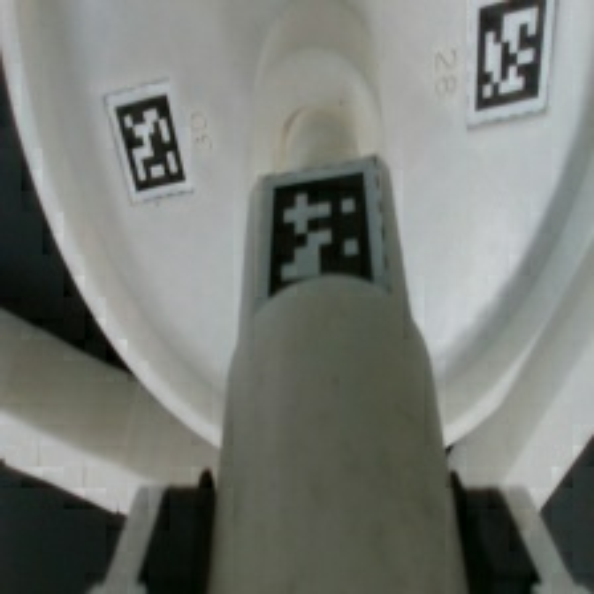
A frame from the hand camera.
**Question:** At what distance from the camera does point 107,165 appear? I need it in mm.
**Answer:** 163 mm

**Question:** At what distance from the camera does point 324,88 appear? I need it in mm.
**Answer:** 124 mm

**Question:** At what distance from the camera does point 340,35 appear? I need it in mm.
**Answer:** 129 mm

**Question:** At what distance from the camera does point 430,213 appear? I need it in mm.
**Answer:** 161 mm

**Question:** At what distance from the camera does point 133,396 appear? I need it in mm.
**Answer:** 203 mm

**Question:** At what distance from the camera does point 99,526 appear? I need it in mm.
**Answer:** 253 mm

